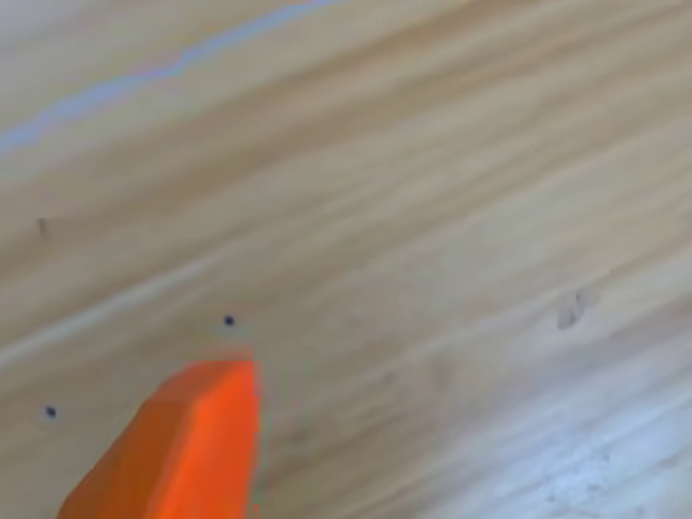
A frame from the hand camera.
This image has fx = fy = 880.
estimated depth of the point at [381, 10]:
32.1 cm.
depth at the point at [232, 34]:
32.2 cm.
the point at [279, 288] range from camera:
31.2 cm.
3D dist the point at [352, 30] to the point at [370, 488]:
16.2 cm.
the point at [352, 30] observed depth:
32.1 cm.
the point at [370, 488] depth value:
30.3 cm.
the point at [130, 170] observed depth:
31.8 cm.
